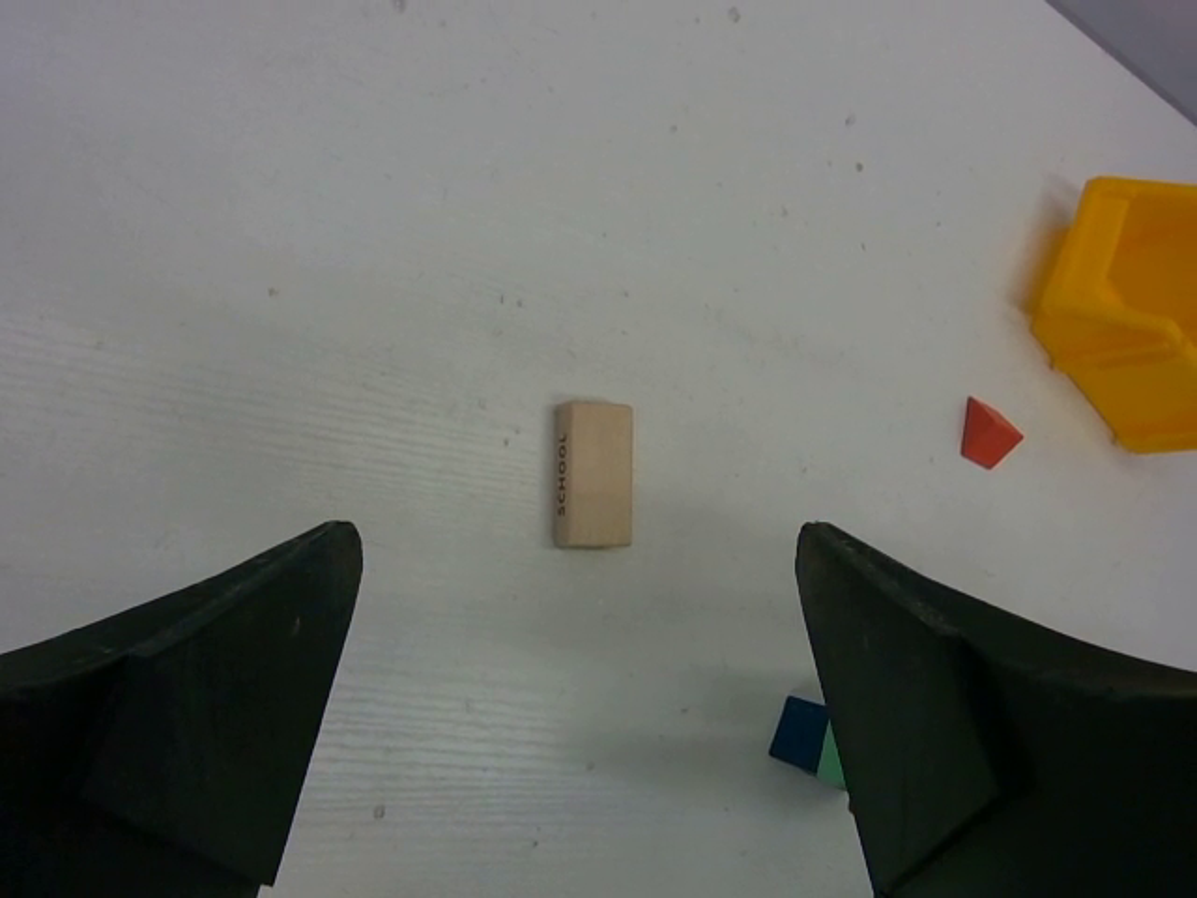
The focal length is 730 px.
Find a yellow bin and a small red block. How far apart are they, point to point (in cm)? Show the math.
Yellow bin: pixel (1115, 307), depth: about 43.9 cm
Small red block: pixel (992, 434), depth: about 43.4 cm
Difference across the image: about 11.1 cm
Depth difference = 43.9 - 43.4 = 0.5 cm
Straight-line distance = sqrt(difference across the image^2 + depth difference^2) = sqrt(11.1^2 + 0.5^2) = 11.1 cm
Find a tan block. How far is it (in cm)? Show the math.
Position in the image: (591, 448)
Edge pixels: (593, 403), (593, 547)
Size in pixels = 547 - 403 = 144 px
Real size: about 5.9 cm
Depth = focal length * real size / size in pixels = 730 * 5.9 / 144 = 29.9 cm
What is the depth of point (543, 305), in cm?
30.9
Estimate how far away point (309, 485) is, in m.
0.26
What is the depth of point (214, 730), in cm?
9.6
